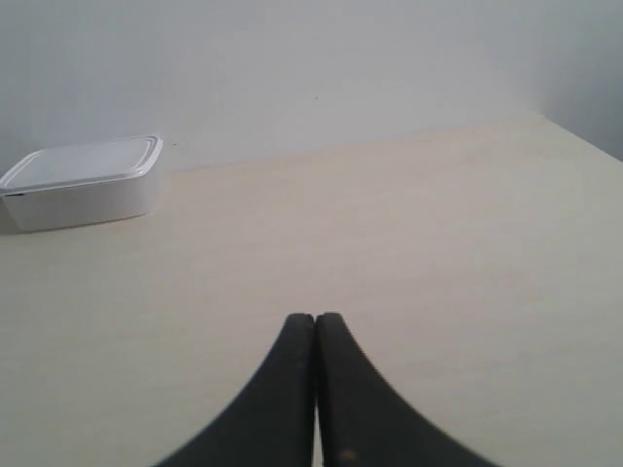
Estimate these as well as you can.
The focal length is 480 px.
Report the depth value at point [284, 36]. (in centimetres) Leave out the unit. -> 61.9
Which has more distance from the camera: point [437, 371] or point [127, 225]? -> point [127, 225]
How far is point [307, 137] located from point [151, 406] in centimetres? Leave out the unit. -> 44.6
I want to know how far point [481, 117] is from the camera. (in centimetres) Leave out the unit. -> 71.0
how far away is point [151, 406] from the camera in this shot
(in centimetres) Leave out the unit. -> 34.6
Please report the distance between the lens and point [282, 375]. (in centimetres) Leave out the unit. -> 8.6
